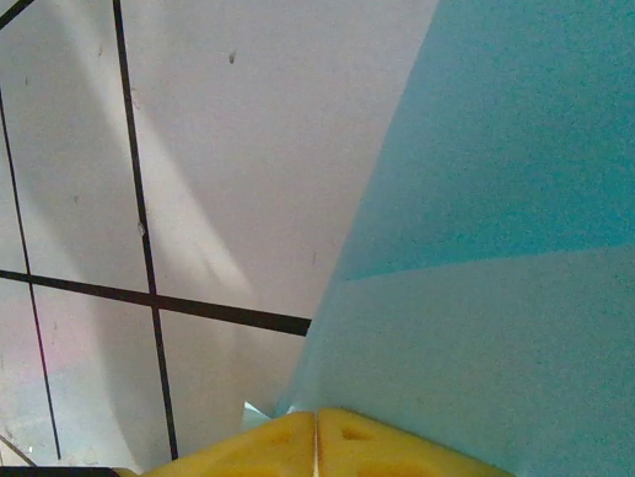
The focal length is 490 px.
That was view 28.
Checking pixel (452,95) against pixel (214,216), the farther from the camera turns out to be pixel (214,216).
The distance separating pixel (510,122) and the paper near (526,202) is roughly 0.4 in.
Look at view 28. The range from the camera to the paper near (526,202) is 2.7 in.
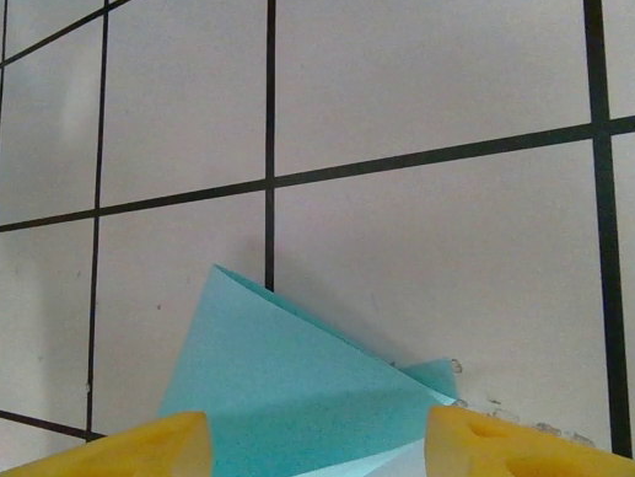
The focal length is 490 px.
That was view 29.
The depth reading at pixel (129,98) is 8.6 in.
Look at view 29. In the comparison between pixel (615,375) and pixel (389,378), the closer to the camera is pixel (615,375).
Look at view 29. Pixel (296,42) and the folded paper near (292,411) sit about 4.9 in from each other.
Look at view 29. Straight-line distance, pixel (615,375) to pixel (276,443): 3.8 in.
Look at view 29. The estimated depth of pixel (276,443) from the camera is 5.9 in.
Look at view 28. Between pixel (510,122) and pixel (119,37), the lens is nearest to pixel (510,122).
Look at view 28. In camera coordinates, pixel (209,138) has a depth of 4.4 in.
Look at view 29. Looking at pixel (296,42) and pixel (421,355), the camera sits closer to pixel (421,355).
